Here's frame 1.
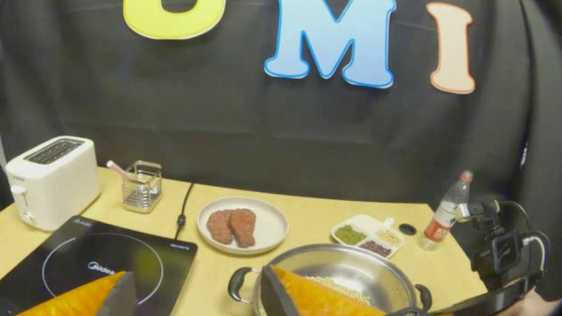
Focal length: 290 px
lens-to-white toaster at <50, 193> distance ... 17.1 inches
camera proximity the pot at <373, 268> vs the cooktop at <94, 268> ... the cooktop
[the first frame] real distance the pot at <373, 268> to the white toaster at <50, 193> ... 27.0 inches
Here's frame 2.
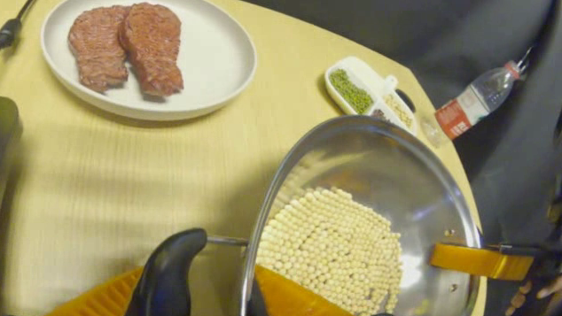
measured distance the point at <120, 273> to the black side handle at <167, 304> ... 3.1 inches
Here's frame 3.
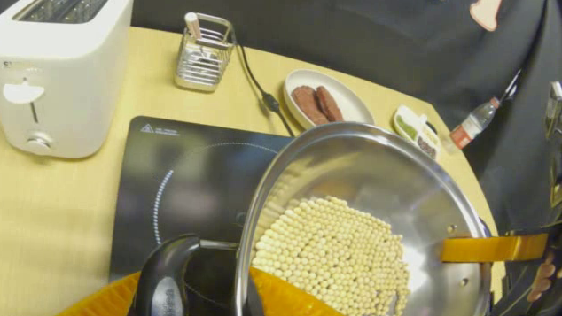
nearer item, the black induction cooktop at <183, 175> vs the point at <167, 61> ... the black induction cooktop at <183, 175>
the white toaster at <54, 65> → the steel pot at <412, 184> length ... 13.7 inches
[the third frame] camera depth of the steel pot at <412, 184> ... 10.6 inches
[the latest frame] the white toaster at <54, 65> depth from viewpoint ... 6.1 inches
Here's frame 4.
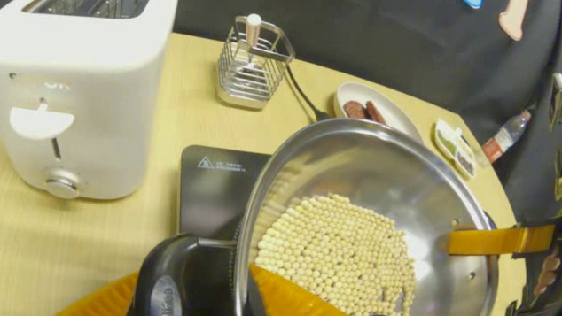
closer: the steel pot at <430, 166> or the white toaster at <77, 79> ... the white toaster
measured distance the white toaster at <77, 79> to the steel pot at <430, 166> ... 11.9 inches
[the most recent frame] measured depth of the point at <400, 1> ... 20.1 inches
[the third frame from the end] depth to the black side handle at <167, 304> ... 3.9 inches
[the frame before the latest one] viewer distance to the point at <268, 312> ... 3.8 inches
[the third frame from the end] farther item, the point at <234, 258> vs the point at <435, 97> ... the point at <435, 97>
